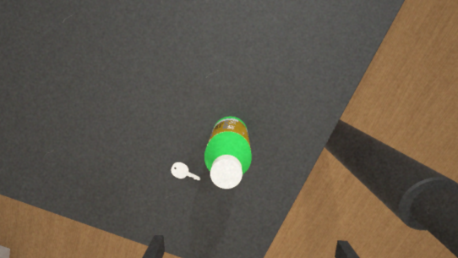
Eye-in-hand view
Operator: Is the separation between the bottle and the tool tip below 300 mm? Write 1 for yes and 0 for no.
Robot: 1
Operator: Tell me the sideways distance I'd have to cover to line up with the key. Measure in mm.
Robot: 85 to the left
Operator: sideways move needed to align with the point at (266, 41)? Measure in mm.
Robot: 34 to the right
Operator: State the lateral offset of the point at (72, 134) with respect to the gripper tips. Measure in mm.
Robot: 259 to the left
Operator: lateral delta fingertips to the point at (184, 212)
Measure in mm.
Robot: 87 to the left
